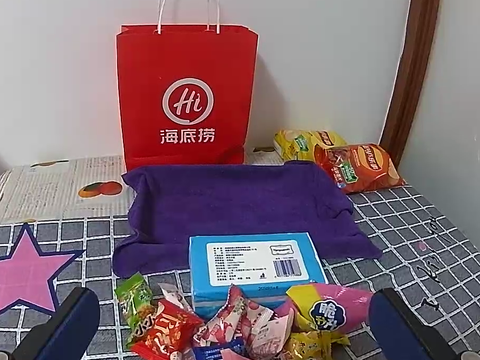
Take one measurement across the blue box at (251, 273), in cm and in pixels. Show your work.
Real size ≈ 15.5 cm
Edges: (191, 278), (322, 268)
Size in the image = √((322 - 191)² + (278 - 268)²) = 131 px
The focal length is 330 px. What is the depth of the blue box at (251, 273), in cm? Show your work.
Depth = focal length × real size / size in the image = 330 × 15.5 / 131 = 39.0 cm
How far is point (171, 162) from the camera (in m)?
0.580
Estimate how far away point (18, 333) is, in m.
0.300
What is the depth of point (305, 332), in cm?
30.2
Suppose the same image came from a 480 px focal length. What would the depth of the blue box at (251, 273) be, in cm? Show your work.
Depth = focal length × real size / size in the image = 480 × 15.5 / 131 = 56.8 cm
